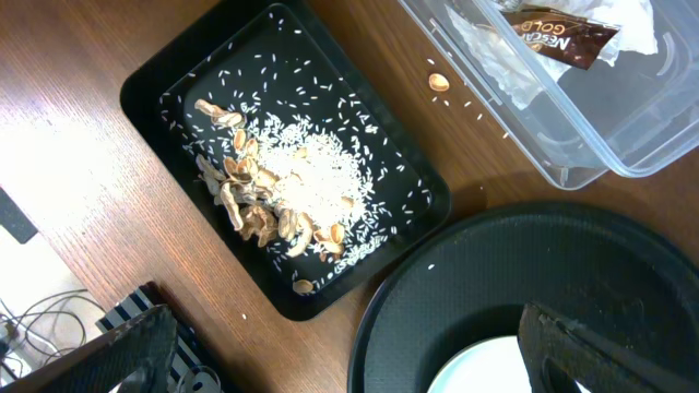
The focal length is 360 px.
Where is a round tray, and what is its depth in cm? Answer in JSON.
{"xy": [564, 255], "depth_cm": 34.6}
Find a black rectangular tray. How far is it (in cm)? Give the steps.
Position in the image: (246, 31)
Opposite edges: (191, 27), (379, 270)
Span in pixels = sqrt((379 - 191)^2 + (270 - 27)^2) = 307 px
Real span: about 28.4 cm
Depth = focal length * real span / span in pixels = 360 * 28.4 / 307 = 33.3 cm
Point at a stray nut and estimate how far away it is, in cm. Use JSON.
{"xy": [438, 81], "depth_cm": 34.3}
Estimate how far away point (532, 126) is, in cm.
33.8
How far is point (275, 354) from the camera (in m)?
0.36
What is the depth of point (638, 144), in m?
0.34
